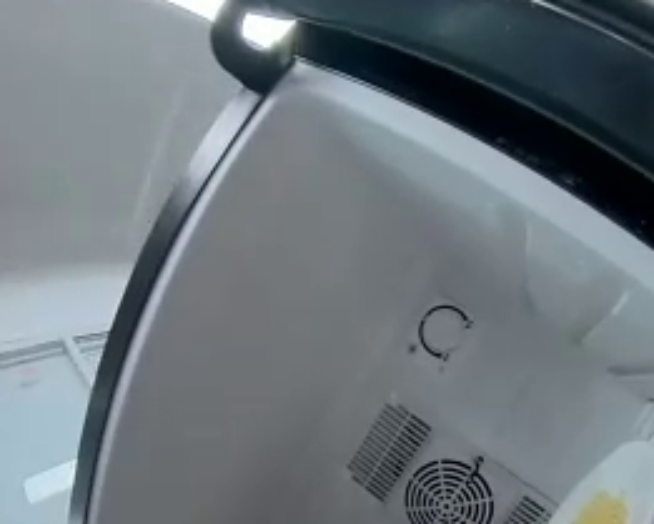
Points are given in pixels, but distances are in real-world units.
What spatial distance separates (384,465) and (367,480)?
0.03 metres

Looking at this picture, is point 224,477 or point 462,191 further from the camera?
point 224,477

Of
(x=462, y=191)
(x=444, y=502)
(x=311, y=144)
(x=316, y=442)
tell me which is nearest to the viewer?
(x=462, y=191)

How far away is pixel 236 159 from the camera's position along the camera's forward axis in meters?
0.18

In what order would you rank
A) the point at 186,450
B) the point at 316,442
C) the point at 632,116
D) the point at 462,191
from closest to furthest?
1. the point at 632,116
2. the point at 462,191
3. the point at 186,450
4. the point at 316,442

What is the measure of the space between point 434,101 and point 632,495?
0.18 m

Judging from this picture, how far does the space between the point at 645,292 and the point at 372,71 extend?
0.406 ft

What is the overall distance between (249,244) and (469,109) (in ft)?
0.39

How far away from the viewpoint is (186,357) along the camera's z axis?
20.6 centimetres

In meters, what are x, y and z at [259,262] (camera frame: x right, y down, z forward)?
(-0.033, 0.000, 0.208)

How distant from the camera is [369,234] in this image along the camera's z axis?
24.7 cm

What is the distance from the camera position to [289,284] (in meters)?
0.23

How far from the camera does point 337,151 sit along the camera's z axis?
194 millimetres

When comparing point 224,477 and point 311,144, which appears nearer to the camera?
point 311,144

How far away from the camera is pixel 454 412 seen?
0.29 m

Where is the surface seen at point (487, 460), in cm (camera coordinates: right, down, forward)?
(12.3, 16.0, 26.5)

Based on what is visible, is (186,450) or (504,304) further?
(504,304)

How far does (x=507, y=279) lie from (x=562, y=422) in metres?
0.14

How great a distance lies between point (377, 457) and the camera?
32.0cm

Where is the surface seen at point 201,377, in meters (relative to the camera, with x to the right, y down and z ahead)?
(-0.071, 0.058, 0.217)

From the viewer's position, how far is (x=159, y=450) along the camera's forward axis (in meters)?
0.21

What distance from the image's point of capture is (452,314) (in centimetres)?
31.5

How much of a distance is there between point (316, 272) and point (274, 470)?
19.1cm
